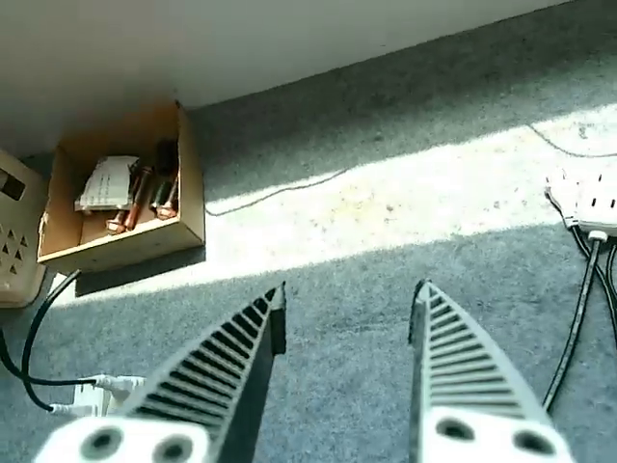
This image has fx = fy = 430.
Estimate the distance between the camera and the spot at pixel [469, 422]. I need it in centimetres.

It's about 8 centimetres away.

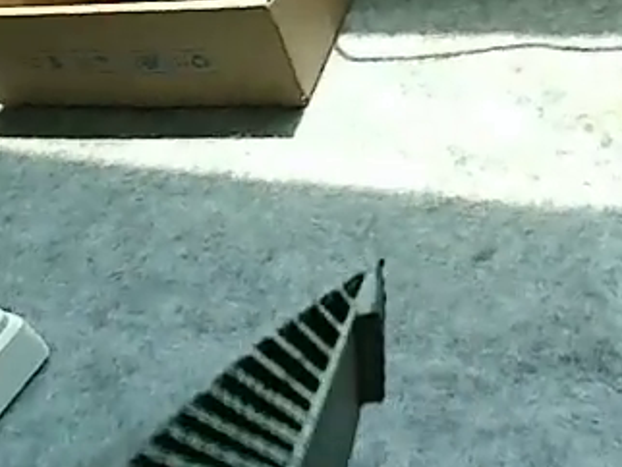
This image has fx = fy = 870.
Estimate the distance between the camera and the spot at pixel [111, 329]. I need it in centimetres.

It's about 30 centimetres away.

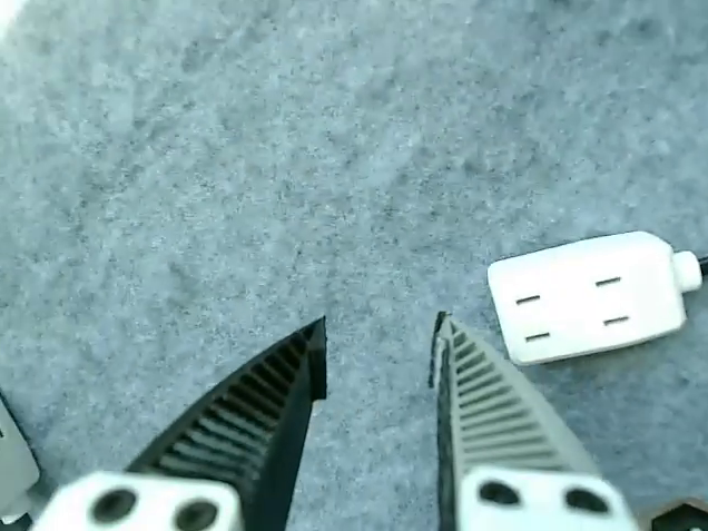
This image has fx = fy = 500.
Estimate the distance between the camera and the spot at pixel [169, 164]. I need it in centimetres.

It's about 17 centimetres away.

